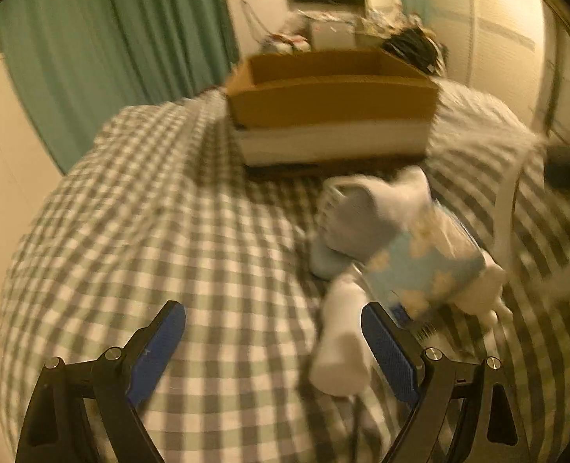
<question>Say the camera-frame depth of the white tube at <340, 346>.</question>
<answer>12.2 centimeters</answer>
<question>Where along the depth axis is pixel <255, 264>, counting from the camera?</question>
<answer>17.6 centimeters</answer>
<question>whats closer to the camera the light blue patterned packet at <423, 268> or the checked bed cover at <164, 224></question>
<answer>the light blue patterned packet</answer>
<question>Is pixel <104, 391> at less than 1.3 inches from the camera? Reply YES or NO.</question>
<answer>NO</answer>
